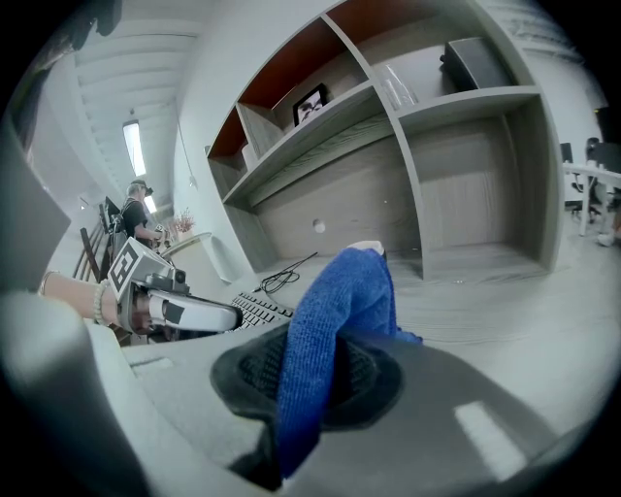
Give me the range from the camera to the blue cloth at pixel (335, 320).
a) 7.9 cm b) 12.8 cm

a) 7.9 cm

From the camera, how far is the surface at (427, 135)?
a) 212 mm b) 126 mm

a) 212 mm

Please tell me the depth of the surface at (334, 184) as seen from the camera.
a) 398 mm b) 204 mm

a) 398 mm

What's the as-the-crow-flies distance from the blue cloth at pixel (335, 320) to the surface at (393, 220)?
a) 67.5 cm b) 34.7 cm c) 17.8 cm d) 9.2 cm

b) 34.7 cm

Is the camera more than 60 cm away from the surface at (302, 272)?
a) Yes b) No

b) No

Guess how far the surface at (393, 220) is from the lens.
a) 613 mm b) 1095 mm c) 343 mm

c) 343 mm

